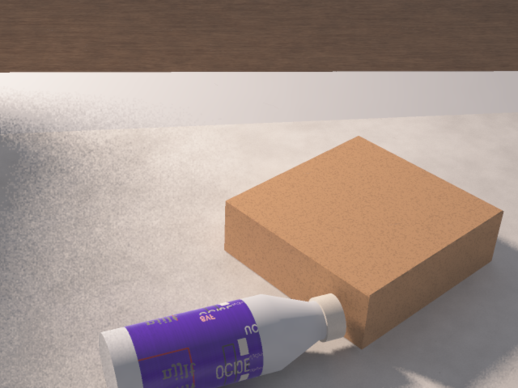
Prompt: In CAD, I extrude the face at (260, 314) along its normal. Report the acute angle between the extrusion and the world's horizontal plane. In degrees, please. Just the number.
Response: 76

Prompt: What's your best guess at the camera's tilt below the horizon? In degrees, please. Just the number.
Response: 35

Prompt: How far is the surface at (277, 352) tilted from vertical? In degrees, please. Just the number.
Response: 14

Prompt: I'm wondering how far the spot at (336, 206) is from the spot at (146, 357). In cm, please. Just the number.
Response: 20.1

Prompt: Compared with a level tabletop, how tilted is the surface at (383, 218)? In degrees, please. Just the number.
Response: 0

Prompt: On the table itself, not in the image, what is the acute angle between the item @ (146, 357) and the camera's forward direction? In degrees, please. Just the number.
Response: 66

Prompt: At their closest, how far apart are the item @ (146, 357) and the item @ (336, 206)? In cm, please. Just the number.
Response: 0.5

